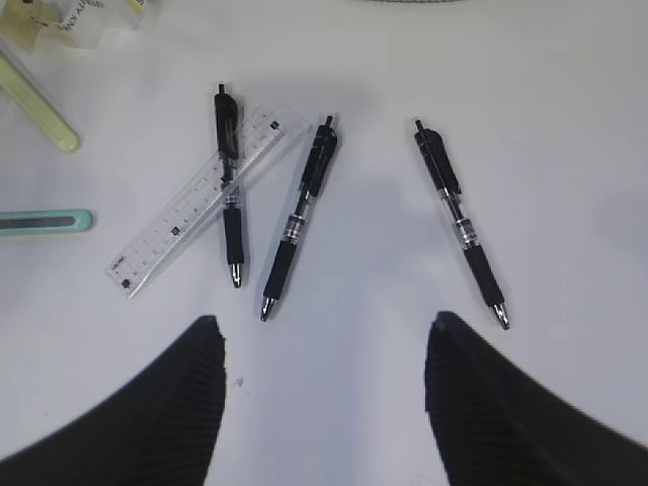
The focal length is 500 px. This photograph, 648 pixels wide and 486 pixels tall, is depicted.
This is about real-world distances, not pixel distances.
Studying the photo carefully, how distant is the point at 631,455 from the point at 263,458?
0.29 metres

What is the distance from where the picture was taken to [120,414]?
0.08 m

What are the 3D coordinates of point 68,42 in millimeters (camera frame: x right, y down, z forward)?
(-199, -141, 388)

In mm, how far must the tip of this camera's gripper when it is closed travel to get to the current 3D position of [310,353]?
212

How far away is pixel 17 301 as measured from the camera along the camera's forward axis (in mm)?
353

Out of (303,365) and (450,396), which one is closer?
(450,396)

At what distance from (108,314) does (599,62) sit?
376mm

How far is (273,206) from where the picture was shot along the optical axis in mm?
345

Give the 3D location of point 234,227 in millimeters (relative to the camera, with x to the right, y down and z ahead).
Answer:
(-62, 2, 337)

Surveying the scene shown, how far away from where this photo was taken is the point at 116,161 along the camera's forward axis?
365mm

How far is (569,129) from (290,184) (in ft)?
0.62

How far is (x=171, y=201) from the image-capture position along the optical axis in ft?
1.15

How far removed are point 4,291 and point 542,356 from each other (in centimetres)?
36.6

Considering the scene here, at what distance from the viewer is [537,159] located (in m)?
0.33

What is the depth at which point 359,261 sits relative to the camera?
33.2 centimetres

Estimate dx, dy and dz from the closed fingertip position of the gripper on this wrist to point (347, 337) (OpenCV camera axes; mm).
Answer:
(15, 49, 202)

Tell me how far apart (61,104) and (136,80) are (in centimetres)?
6.0

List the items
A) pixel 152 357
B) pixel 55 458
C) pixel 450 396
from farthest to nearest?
pixel 152 357 → pixel 450 396 → pixel 55 458

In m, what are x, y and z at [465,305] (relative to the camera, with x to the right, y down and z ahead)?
(0.089, 0.052, 0.319)

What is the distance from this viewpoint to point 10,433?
336 mm

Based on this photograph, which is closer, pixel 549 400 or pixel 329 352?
pixel 549 400

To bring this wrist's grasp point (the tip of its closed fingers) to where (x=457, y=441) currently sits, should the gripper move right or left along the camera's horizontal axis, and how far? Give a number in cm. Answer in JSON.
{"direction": "right", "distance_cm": 2.7}

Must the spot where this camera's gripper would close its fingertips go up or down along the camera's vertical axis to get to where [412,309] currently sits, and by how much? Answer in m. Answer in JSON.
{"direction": "down", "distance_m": 0.030}

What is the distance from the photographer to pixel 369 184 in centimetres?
34.1

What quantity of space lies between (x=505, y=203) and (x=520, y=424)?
0.27 meters

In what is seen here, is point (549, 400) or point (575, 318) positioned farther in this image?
point (575, 318)

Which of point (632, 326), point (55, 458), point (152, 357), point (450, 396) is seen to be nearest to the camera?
point (55, 458)
